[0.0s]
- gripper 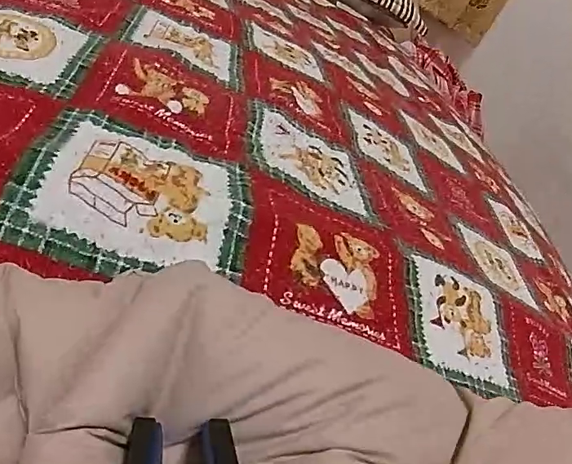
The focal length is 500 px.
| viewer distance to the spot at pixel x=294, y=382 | 130 millimetres. |
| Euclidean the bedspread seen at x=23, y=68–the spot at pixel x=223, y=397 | 179 millimetres. |
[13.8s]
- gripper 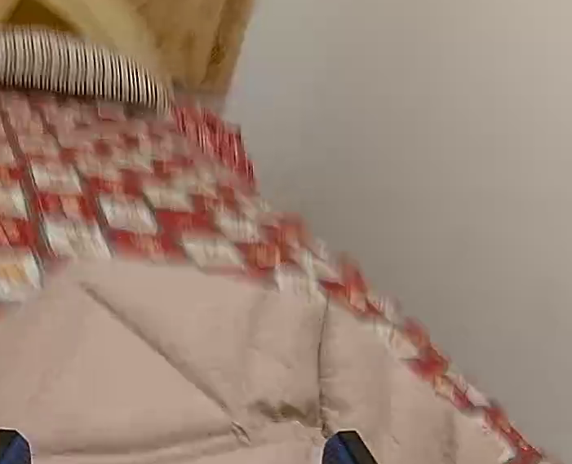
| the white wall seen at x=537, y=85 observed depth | 1342 millimetres. |
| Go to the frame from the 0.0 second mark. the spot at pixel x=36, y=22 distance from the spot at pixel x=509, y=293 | 350 millimetres. |
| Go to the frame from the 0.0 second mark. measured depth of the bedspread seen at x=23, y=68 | 201 millimetres. |
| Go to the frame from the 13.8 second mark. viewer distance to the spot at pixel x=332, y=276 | 781 millimetres. |
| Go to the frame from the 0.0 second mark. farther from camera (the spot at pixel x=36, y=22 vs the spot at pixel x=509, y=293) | The spot at pixel x=509, y=293. |
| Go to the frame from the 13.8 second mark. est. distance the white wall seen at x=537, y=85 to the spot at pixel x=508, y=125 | 162 millimetres. |
